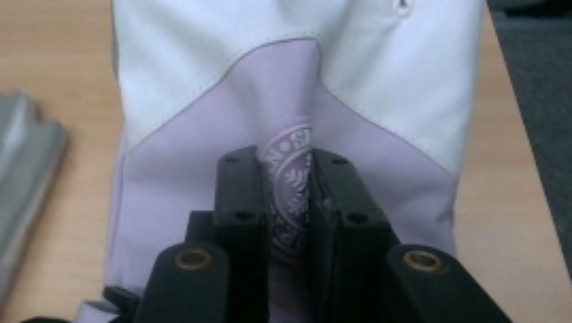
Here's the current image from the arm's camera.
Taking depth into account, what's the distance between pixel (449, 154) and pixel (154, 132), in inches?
3.0 in
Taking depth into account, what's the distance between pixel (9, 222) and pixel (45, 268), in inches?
1.3 in
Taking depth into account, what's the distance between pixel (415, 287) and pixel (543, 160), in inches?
40.6 in
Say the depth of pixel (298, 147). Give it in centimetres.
9.4 cm
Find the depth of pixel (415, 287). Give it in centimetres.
6.5 cm
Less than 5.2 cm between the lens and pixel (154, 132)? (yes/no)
no
